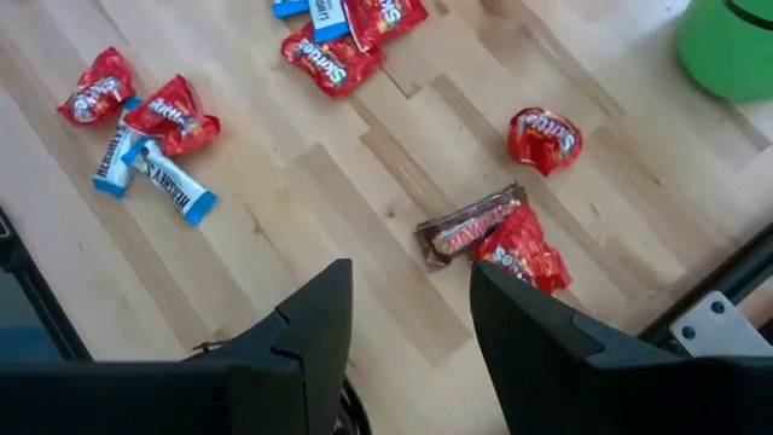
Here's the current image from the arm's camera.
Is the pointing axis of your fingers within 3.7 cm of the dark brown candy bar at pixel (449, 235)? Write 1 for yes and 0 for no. 0
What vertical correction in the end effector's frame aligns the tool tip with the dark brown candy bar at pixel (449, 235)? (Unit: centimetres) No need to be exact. It's 7 cm down.
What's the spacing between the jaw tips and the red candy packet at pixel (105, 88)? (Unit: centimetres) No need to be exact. Looks like 39 cm.
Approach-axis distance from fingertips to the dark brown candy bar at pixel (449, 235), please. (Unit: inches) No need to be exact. 8 in from the fingertips.
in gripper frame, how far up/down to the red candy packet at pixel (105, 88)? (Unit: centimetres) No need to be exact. Move 4 cm up.
